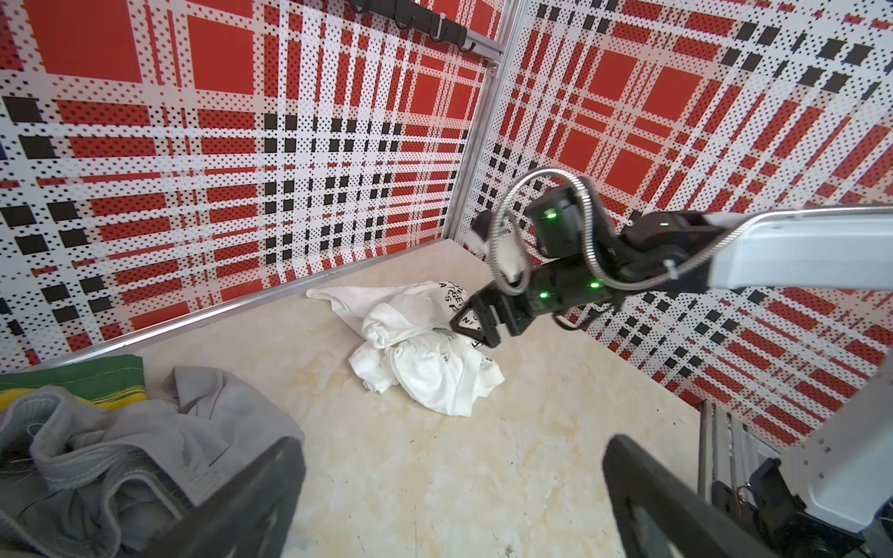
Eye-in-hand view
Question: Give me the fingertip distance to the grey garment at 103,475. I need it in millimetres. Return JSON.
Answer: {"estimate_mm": 302}

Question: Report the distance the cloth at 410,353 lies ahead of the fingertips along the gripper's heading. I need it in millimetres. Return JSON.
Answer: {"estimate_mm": 315}

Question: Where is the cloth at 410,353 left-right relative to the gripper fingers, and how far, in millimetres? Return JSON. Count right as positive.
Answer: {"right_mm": -58}

